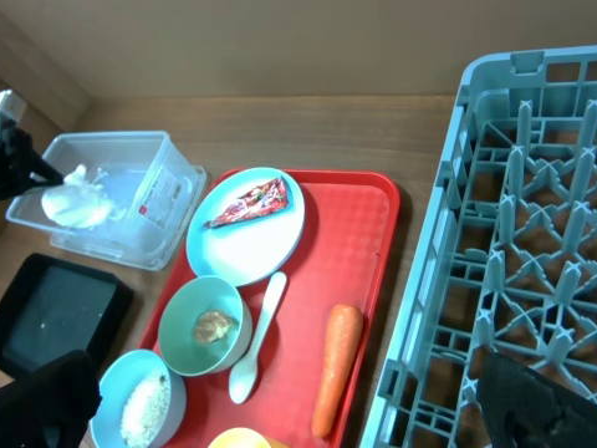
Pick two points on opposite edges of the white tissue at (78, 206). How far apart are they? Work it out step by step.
Actual size ≈ 6.9 cm
Opposite edges: (62, 184), (92, 225)
Size in pixels = sqrt((92 - 62)^2 + (225 - 184)^2) = 51 px
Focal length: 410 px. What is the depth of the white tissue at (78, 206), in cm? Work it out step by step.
Distance = focal length * actual size / size in pixels = 410 * 6.9 / 51 = 55.5 cm
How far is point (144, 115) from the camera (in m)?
0.84
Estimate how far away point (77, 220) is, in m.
0.57
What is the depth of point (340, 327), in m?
0.41
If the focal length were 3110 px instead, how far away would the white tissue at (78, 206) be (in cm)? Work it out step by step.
Distance = focal length * actual size / size in pixels = 3110 * 6.9 / 51 = 420.8 cm
